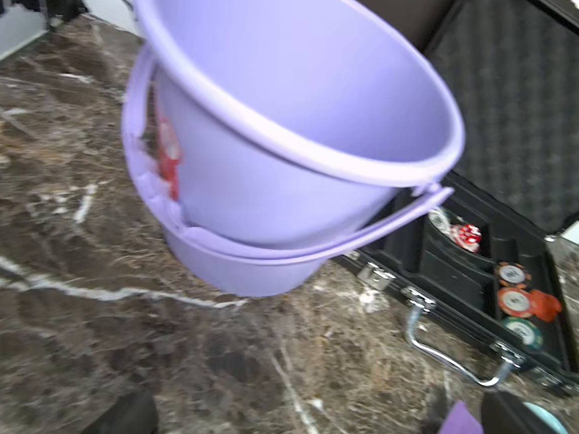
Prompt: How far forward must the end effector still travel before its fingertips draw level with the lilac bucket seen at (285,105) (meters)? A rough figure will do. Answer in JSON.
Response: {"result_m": 0.27}

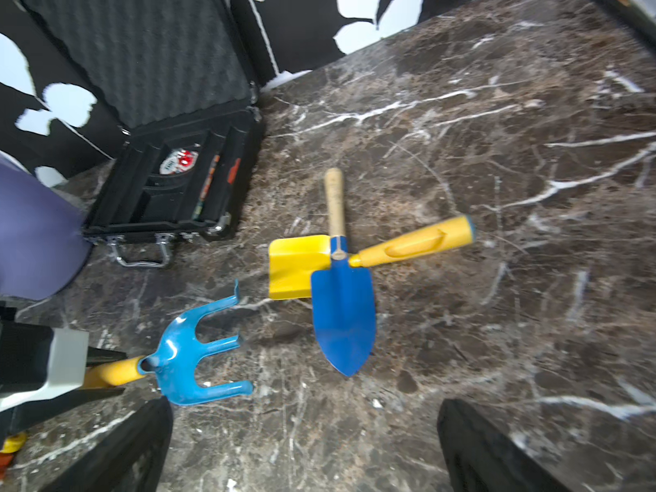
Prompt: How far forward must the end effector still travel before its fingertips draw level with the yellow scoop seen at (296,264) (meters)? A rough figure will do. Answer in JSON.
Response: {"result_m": 0.20}

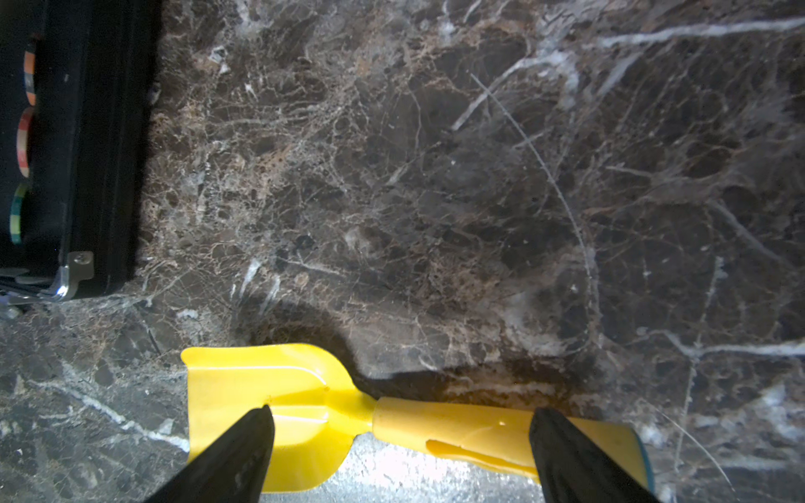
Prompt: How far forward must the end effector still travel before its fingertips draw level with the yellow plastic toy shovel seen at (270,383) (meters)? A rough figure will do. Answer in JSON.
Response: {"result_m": 0.04}

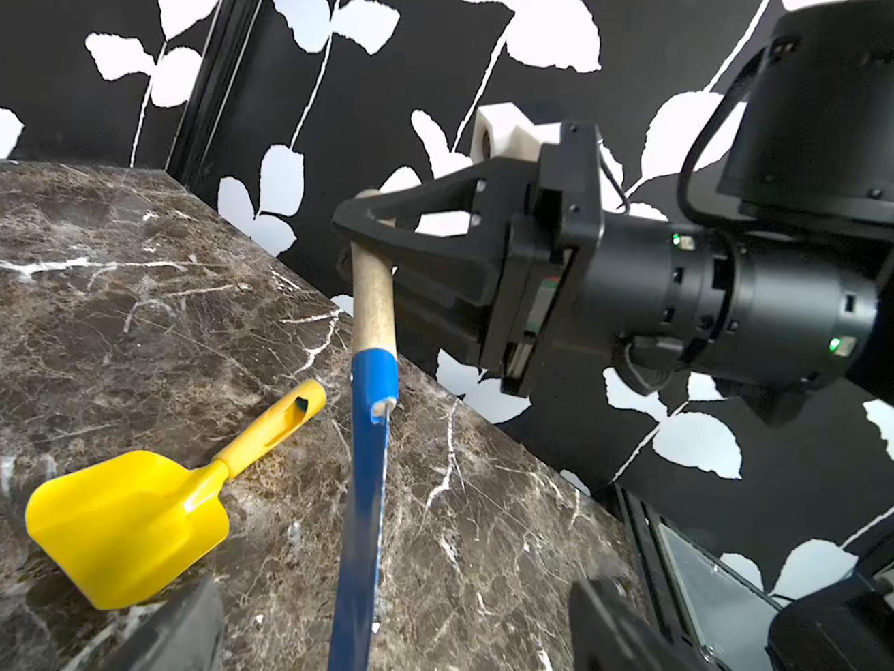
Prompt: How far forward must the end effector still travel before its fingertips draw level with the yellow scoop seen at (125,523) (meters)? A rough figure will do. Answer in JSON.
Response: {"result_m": 0.10}

